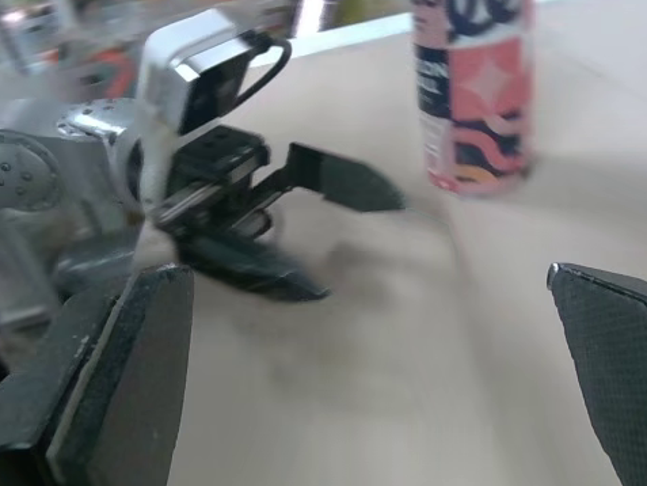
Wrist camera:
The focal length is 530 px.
[request] distance camera point 419,40
(Unit: mm)
[reply] ~293 mm
[request] If I'm looking through this camera, how far away is point 499,110? (Unit: mm)
[reply] ~302 mm
[request] Compute the depth of point 619,448 in camera coordinates. (Unit: mm)
[reply] ~81 mm
